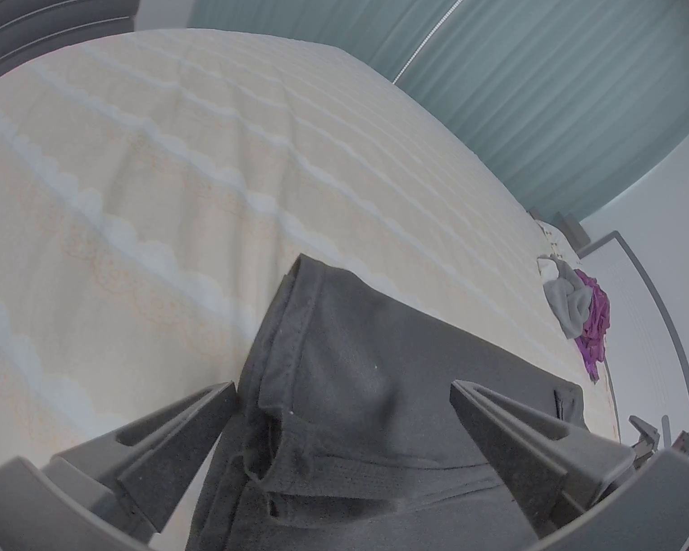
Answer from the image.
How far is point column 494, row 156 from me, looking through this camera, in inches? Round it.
50 inches

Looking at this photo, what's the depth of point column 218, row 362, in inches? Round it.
4 inches

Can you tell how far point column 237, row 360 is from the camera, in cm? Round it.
10 centimetres

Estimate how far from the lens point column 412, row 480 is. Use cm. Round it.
10 centimetres

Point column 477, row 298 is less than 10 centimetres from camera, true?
no

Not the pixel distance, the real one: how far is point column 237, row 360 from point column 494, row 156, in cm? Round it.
175 centimetres

